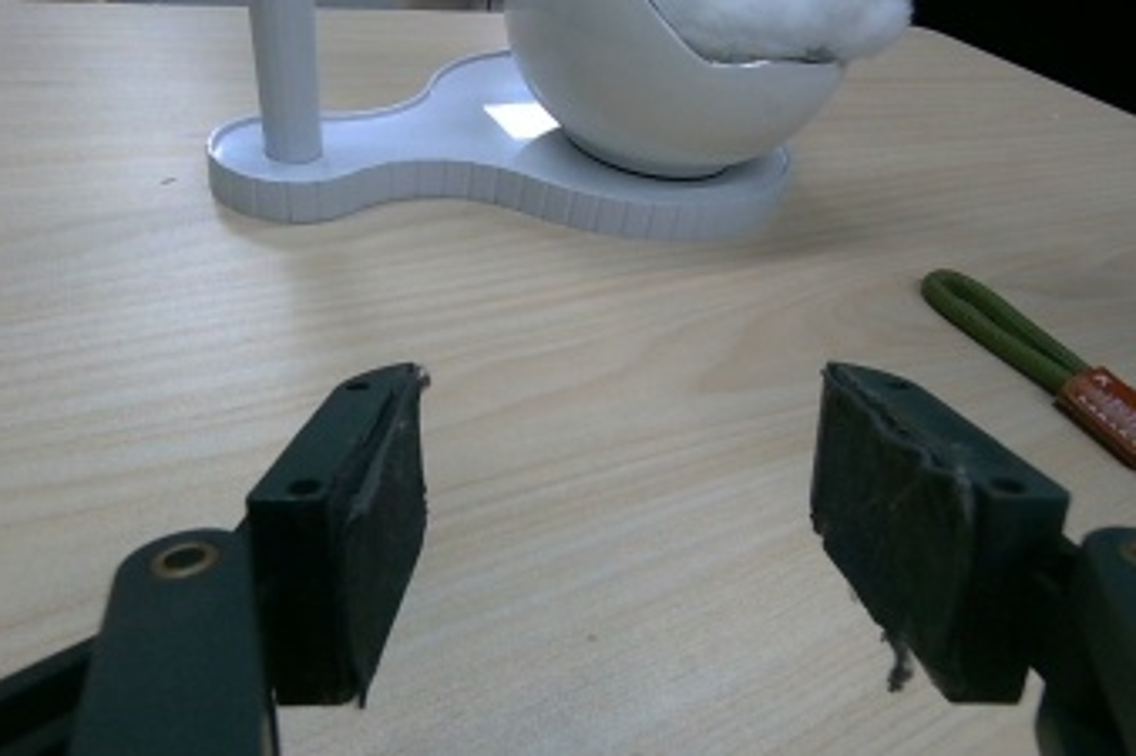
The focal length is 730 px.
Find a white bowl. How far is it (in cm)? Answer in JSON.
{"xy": [673, 115], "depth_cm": 25.0}
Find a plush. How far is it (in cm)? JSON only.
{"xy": [751, 8], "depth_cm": 24.0}
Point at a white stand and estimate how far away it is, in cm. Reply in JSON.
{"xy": [307, 169], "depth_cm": 25.0}
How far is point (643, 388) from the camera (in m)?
0.213
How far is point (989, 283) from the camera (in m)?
0.300
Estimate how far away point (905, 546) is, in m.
0.079
